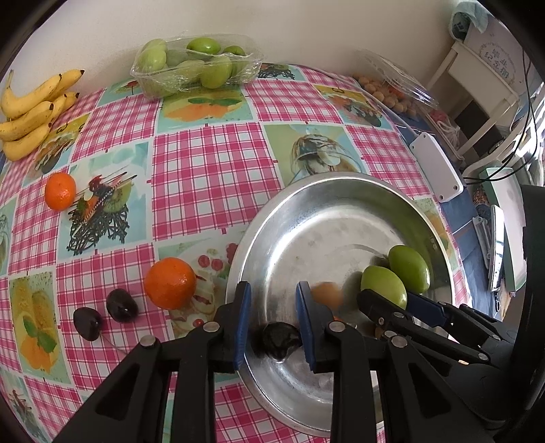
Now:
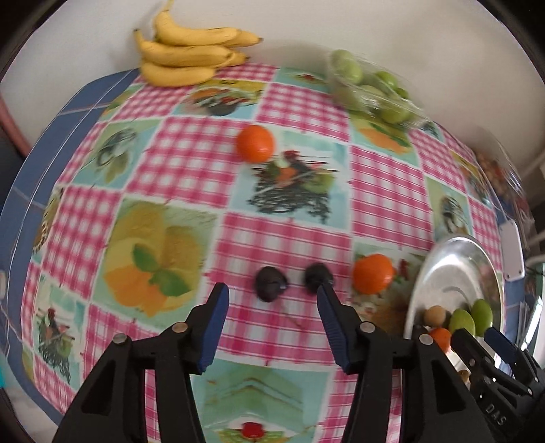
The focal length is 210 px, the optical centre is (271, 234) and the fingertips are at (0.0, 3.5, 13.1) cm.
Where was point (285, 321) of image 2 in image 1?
[118, 354]
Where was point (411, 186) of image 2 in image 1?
[239, 146]
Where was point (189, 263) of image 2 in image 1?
[49, 321]
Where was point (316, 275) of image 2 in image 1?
[110, 304]
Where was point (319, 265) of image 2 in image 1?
[113, 292]
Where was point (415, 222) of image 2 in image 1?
[248, 187]
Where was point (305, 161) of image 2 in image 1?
[106, 182]
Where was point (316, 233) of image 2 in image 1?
[116, 256]
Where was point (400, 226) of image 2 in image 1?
[222, 203]
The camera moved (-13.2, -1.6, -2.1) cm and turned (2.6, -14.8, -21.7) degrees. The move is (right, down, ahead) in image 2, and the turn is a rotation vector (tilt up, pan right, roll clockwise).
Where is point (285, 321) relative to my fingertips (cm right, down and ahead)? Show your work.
Same point in image 1: (118, 354)
Lens distortion: too large to triangulate
Depth: about 16.3 cm
Right of the camera: about 1.2 cm
Down from the camera: about 7.2 cm
From the fingertips = (right, down, depth) - fingertips = (1.2, 7.2, 16.3) - (0.0, 3.5, 13.1) = (1.2, 3.7, 3.2) cm
Would the fingertips close on that exact spot? no
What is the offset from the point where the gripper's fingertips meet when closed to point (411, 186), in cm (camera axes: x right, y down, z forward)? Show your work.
Same point in image 1: (239, 146)
Lens distortion: too large to triangulate
Depth: about 22.6 cm
Right of the camera: about 18.4 cm
Down from the camera: about -6.3 cm
From the fingertips = (right, down, depth) - fingertips = (18.4, -6.3, 22.6) - (0.0, 3.5, 13.1) = (18.4, -9.8, 9.5) cm
Would the fingertips close on that exact spot? no
